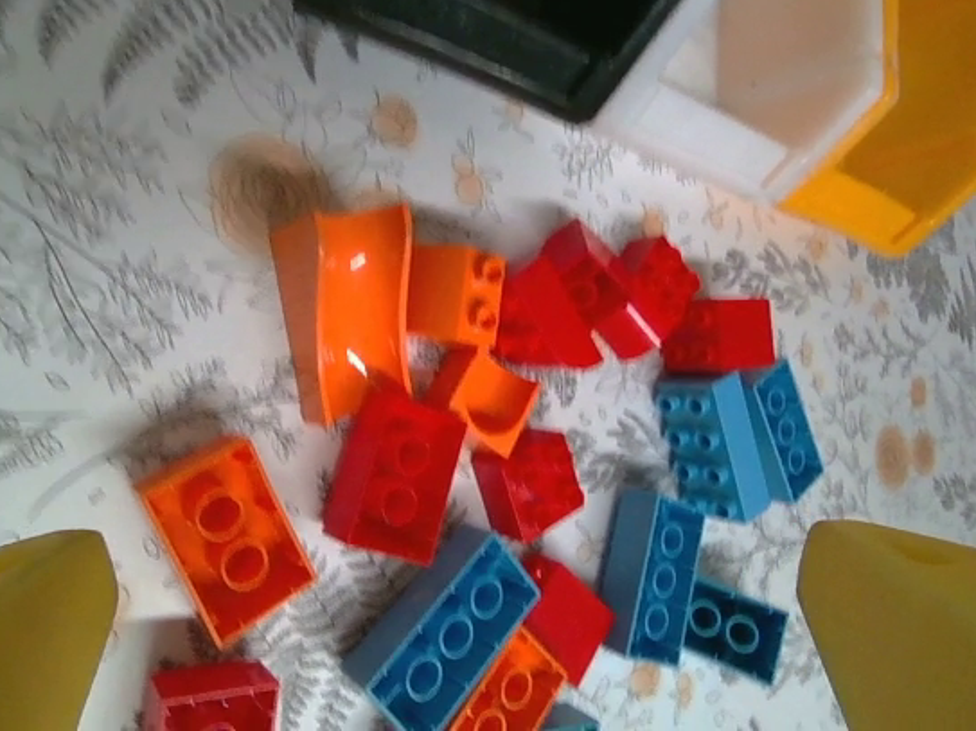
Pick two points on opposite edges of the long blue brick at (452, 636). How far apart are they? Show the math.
Actual span: about 3.7 cm
Opposite edges: (402, 594), (489, 667)
Apparent span = sqrt((489 - 402)^2 + (667 - 594)^2) = 114 px
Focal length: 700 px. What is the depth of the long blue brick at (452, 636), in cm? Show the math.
Depth = focal length * actual span / apparent span = 700 * 3.7 / 114 = 22.7 cm
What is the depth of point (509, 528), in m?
0.254
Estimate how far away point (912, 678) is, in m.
0.073
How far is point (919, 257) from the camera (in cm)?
46.9
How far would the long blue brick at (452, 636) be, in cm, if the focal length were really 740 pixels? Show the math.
Depth = focal length * actual span / apparent span = 740 * 3.7 / 114 = 24.0 cm
